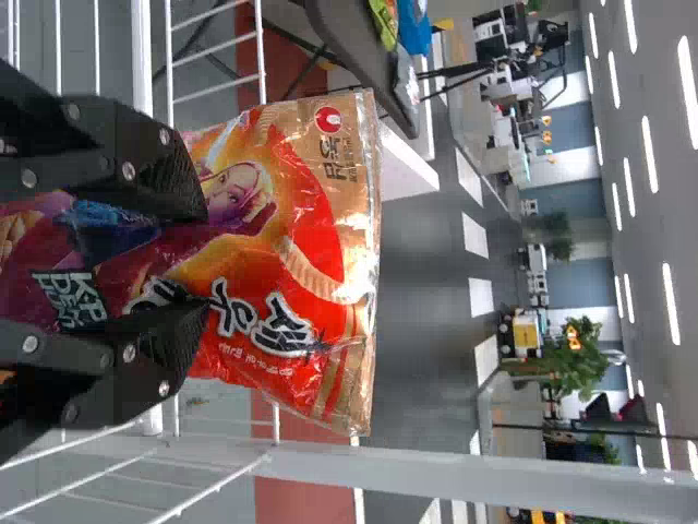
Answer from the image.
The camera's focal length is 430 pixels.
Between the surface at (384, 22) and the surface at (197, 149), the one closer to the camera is the surface at (197, 149).
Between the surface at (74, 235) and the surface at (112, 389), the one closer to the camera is the surface at (112, 389).
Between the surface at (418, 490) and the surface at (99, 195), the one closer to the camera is the surface at (99, 195).
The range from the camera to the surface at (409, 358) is 3587 mm.
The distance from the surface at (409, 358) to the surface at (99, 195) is 3599 mm.
